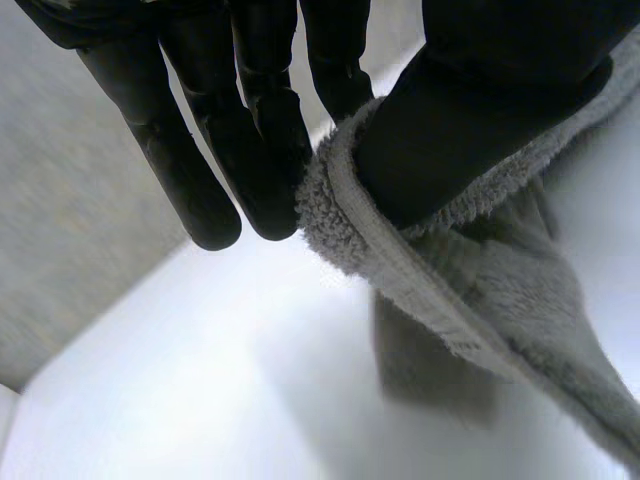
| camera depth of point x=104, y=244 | 65.8 cm |
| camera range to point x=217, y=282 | 54.1 cm |
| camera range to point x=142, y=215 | 67.5 cm |
